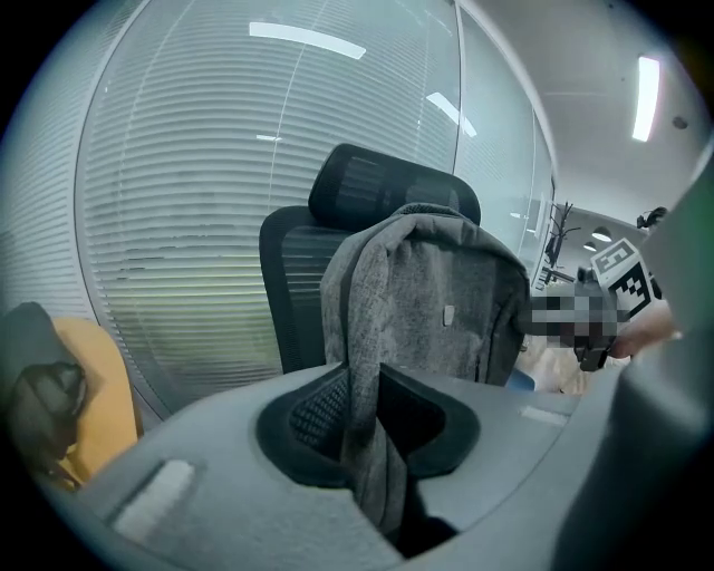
**Need the farther of the backpack located at (446, 302) and the spot at pixel (490, 336) from the camera.**
The more distant is the spot at pixel (490, 336).

**Need the farther of the spot at pixel (235, 213) and the spot at pixel (453, 336) from the camera.**
The more distant is the spot at pixel (235, 213).

**How far do you reckon the spot at pixel (490, 336) is from the backpack located at (446, 302)? Round it.**
Close to 10 centimeters.

**please estimate depth for the spot at pixel (311, 149)
Round it.**
It's roughly 31 centimeters from the lens.

